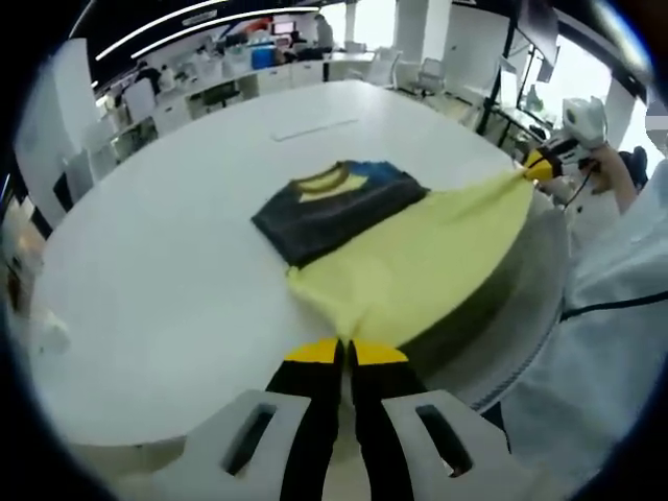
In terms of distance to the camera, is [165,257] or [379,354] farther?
[165,257]

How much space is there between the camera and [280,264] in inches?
13.35

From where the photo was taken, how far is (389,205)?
39.1 cm

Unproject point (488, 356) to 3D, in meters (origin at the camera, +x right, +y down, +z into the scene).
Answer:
(0.209, 0.158, 0.238)

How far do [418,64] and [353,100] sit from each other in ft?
10.37

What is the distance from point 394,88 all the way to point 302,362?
2870 millimetres

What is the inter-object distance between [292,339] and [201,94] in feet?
11.18

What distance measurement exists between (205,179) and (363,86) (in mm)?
1040

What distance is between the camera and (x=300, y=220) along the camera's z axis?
0.38 metres

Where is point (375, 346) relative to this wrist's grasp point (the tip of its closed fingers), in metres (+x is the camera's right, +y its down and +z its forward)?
(0.019, 0.000, -0.022)

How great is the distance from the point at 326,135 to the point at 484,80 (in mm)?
4752

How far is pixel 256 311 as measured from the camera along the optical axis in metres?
0.29

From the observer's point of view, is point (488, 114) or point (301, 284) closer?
point (301, 284)

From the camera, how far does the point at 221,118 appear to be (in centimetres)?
75.0

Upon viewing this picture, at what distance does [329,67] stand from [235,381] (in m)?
4.01

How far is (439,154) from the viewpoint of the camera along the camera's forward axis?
56.1cm

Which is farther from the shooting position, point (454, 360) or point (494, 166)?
point (494, 166)

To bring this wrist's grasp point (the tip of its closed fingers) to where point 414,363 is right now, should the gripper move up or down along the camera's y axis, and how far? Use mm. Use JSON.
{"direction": "down", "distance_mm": 98}

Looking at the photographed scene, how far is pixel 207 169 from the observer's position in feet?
1.65

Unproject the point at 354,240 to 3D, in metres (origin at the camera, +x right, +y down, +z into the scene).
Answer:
(0.018, -0.009, 0.347)

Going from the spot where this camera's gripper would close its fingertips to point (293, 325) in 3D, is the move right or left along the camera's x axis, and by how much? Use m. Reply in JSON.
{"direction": "left", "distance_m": 0.064}

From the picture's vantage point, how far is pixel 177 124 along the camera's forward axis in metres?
1.50

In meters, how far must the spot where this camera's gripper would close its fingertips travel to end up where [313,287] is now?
0.16

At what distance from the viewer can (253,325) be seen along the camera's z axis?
0.28 metres

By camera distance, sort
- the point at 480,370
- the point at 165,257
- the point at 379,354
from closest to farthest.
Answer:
the point at 379,354 < the point at 480,370 < the point at 165,257

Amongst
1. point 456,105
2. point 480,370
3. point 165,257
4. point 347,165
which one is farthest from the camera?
point 456,105

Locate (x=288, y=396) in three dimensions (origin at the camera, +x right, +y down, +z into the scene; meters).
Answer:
(-0.019, 0.052, 0.062)
